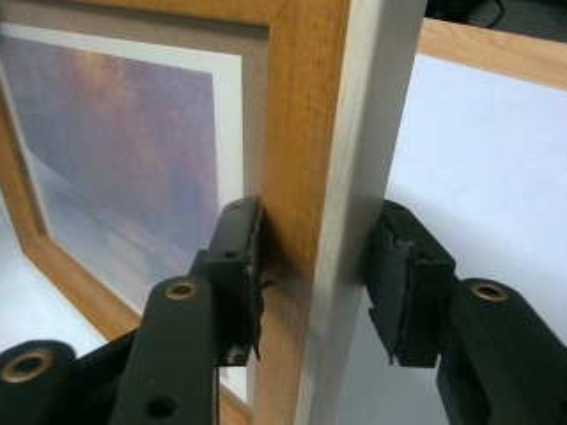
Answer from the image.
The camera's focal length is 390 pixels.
distance from camera to the surface at <23, 94> = 21.2 cm.
viewer distance to the surface at <560, 183> = 23.2 cm.
camera proximity the surface at <213, 115> vs the surface at <388, 29> = The surface at <388, 29>.
nearer to lens (the surface at <369, 220> / the surface at <39, 404>) = The surface at <39, 404>.
real distance the surface at <560, 183> to the surface at <388, 29> = 21.9 cm.
camera depth of the surface at <215, 266> = 7.4 cm.
the surface at <213, 115> to the surface at <369, 220> straight line = 5.7 cm.
